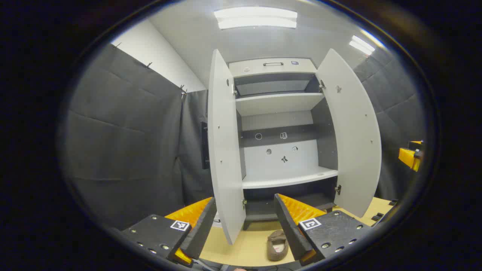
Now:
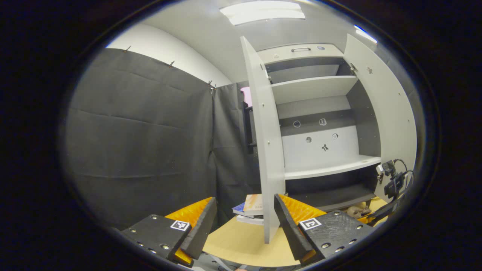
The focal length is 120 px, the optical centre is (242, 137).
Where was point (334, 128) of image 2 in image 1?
[295, 142]
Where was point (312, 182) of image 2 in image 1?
[272, 190]
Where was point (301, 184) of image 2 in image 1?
[259, 193]
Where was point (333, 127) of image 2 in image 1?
[294, 141]
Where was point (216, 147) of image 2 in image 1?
[181, 153]
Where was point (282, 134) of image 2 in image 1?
[242, 146]
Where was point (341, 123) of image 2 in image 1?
[302, 137]
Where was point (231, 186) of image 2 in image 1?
[197, 191]
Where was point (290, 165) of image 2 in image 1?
[249, 175]
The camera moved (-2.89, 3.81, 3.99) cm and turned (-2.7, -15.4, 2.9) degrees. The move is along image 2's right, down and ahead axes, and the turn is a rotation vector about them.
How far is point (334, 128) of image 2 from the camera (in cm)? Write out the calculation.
Match in image 1: (295, 142)
Lens distortion: too large to triangulate
Depth by eye: about 54.3 cm
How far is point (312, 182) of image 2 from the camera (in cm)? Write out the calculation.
Match in image 1: (272, 190)
Lens distortion: too large to triangulate
Depth by eye: about 56.9 cm
